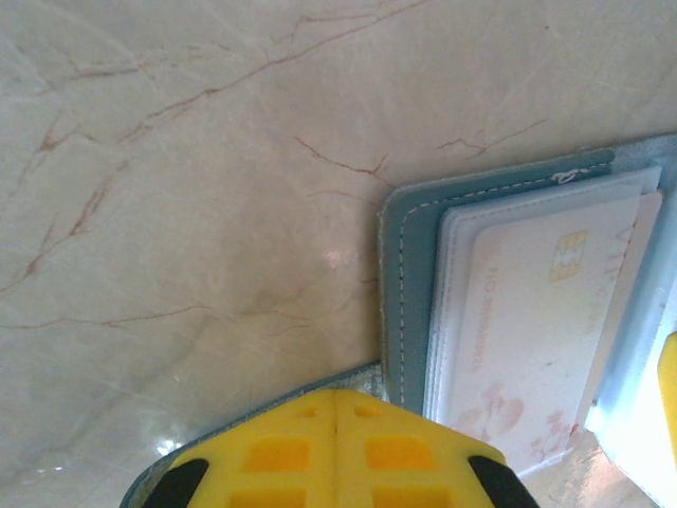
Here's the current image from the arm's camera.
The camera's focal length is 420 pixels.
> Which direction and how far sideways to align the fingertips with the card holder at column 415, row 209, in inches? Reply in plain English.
That's 0.6 in to the right.
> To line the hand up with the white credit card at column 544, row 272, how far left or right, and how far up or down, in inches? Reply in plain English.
1.8 in to the right and 1.1 in up, then it's aligned.
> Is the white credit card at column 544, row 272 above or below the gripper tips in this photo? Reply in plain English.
The white credit card at column 544, row 272 appears above the gripper tips in the photo.
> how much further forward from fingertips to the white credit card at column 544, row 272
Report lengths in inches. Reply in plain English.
Estimated 0.5 in.
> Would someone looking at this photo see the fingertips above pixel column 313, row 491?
Yes.
